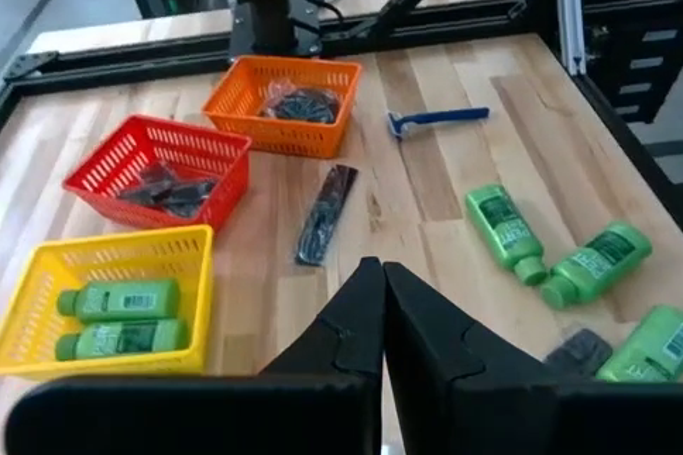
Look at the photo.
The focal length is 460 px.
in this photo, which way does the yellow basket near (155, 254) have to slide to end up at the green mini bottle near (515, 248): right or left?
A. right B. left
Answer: A.
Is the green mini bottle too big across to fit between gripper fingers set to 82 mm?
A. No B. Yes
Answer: A.
